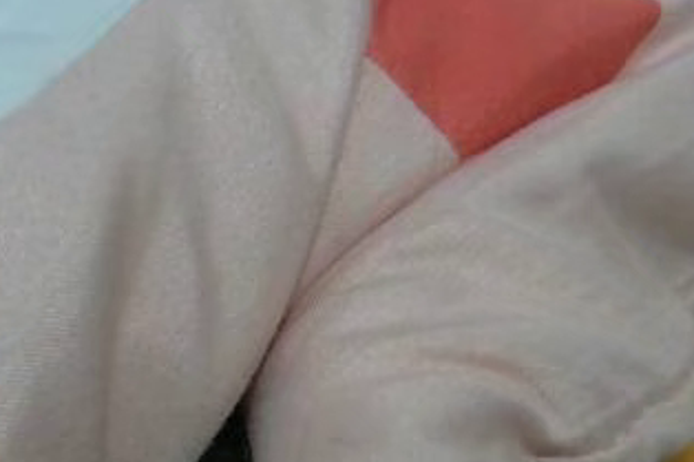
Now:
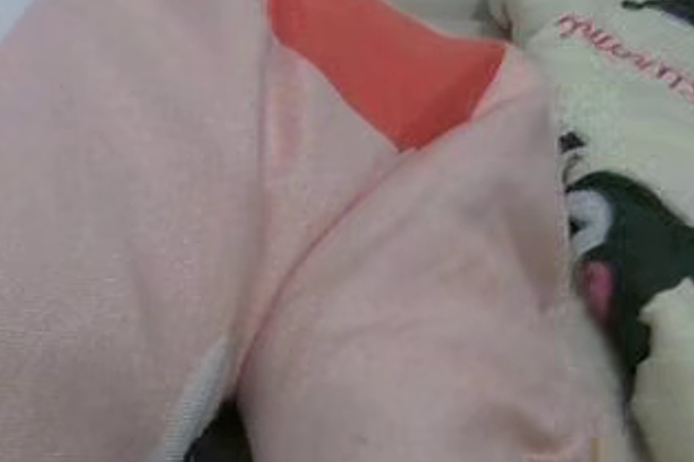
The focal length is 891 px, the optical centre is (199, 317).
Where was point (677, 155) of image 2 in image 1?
out of view
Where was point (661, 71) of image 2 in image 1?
out of view
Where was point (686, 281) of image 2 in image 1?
out of view
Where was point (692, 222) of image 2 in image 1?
out of view
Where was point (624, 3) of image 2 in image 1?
out of view
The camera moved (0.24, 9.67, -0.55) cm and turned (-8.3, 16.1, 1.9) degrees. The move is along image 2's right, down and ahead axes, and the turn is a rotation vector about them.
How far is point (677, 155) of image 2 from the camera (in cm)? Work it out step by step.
Same point in image 1: out of view, so can't triangulate
Estimated depth ≈ 63.6 cm
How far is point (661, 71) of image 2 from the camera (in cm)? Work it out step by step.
Same point in image 1: out of view, so can't triangulate
Estimated depth ≈ 74.1 cm
